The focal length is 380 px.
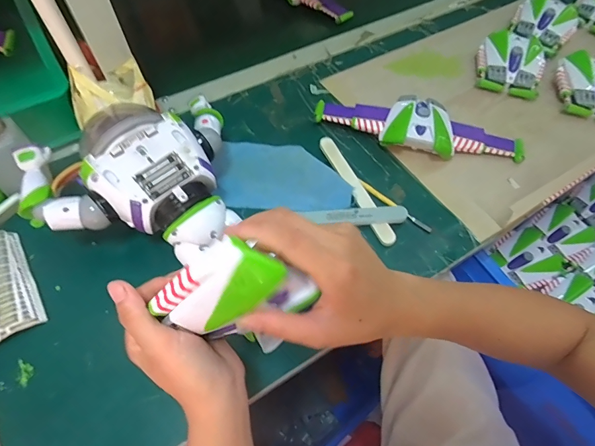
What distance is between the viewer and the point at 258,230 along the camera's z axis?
0.729 ft

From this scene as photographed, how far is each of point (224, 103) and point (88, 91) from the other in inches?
7.23

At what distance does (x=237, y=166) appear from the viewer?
0.510 meters

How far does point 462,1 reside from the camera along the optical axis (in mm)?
739

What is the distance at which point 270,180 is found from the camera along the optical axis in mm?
500

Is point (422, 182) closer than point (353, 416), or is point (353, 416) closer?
point (422, 182)

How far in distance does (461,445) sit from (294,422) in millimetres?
622

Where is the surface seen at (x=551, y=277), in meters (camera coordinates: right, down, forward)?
(0.442, 0.096, 0.649)

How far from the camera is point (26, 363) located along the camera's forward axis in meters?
0.374

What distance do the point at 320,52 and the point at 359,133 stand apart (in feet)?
0.636

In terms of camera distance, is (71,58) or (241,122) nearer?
(71,58)

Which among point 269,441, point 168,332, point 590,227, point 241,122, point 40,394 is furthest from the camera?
point 269,441

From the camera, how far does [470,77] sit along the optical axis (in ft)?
2.036

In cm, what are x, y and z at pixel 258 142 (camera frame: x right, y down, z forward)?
(-5.5, -11.4, 53.7)

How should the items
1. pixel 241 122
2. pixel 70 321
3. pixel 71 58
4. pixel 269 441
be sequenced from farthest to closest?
1. pixel 269 441
2. pixel 241 122
3. pixel 71 58
4. pixel 70 321

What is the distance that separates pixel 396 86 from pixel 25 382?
0.604 meters

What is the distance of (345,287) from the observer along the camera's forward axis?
0.735ft

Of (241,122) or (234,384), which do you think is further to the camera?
(241,122)

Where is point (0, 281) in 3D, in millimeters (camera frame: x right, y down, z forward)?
(-307, 60, 398)

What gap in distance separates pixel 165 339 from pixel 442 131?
0.435m

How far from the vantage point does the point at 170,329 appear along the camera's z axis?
24.9 centimetres

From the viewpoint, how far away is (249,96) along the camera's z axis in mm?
586

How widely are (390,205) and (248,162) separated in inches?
7.81
